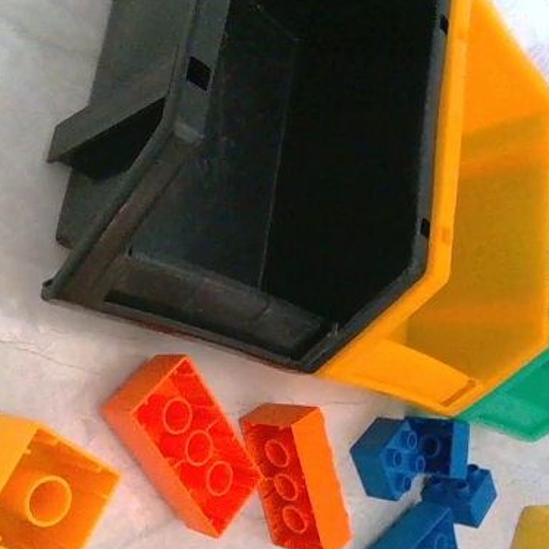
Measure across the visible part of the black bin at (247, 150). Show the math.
True size ≈ 13.8 cm
Edges: (53, 139), (431, 173)
Size in pixels = sqrt((431 - 53)^2 + (173 - 139)^2) = 380 px
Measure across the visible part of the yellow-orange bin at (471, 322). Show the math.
True size ≈ 18.0 cm
Edges: (418, 406), (533, 67)
Size in pixels = sqrt((533 - 418)^2 + (406 - 67)^2) = 358 px
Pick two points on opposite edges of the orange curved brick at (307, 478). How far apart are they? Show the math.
True size ≈ 3.6 cm
Edges: (260, 492), (335, 471)
Size in pixels = sqrt((335 - 260)^2 + (492 - 471)^2) = 78 px
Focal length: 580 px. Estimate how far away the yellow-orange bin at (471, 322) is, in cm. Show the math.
Depth = focal length * true size / size in pixels = 580 * 18.0 / 358 = 29.2 cm
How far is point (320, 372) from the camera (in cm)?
24.0
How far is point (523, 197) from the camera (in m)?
0.308
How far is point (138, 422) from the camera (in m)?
0.207
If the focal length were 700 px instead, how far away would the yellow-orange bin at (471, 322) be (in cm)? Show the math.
Depth = focal length * true size / size in pixels = 700 * 18.0 / 358 = 35.2 cm
